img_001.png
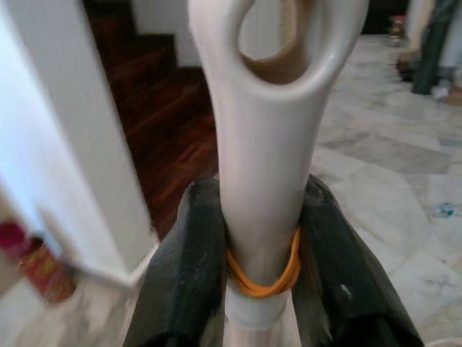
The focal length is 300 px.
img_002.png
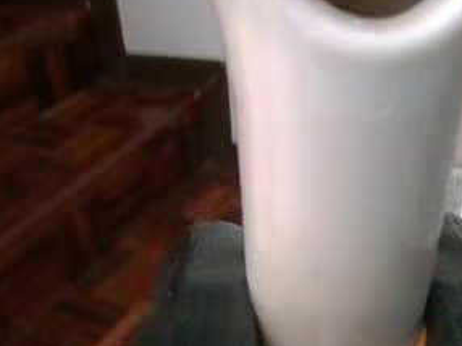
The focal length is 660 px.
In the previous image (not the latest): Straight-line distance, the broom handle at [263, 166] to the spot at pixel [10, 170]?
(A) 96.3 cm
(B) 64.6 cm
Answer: (A)
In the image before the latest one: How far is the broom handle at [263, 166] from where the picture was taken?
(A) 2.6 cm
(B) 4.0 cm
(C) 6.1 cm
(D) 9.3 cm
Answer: (C)
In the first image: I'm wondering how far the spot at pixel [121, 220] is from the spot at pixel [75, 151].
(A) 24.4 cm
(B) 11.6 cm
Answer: (A)
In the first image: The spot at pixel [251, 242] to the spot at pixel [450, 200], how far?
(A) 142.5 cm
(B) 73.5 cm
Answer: (A)
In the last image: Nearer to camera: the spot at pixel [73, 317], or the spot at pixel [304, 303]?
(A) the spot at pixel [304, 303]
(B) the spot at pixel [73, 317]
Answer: (A)
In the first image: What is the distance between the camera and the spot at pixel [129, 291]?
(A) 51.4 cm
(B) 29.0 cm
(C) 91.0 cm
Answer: (C)
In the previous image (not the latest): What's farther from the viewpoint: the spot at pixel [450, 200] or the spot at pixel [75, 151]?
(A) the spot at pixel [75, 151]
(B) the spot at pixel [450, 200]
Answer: (B)
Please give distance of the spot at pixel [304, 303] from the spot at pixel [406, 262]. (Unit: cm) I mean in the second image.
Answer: 1.1 cm
